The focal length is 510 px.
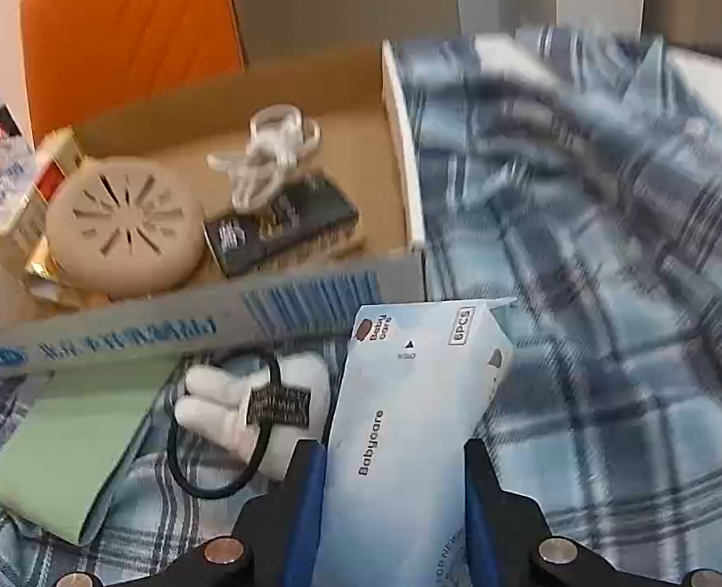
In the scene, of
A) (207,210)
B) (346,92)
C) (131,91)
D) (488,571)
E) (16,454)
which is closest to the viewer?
(488,571)

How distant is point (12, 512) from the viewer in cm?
15.5

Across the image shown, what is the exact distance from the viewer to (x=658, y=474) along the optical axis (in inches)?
5.22

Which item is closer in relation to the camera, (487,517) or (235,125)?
(487,517)

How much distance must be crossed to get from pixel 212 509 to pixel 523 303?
13.9cm

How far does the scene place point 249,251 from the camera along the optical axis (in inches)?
8.14

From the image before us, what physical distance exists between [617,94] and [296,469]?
0.939 ft

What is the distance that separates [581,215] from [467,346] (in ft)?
0.44

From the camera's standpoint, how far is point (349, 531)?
0.10m

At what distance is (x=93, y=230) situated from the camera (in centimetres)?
21.0

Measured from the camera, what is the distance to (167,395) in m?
0.19

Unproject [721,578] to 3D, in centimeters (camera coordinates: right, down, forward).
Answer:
(5.6, 4.4, 5.5)

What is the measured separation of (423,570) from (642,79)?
0.30 metres

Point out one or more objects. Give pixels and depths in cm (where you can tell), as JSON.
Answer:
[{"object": "white plush hair tie", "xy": [258, 406]}, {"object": "light blue wipes pack", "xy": [407, 427], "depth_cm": 10.6}, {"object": "folded green cloth", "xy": [75, 452], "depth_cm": 17.0}]

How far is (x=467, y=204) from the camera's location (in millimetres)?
234

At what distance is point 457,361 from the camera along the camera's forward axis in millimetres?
109

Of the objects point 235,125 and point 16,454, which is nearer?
point 16,454

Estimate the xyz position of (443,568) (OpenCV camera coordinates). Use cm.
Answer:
(1.6, 5.6, 9.2)
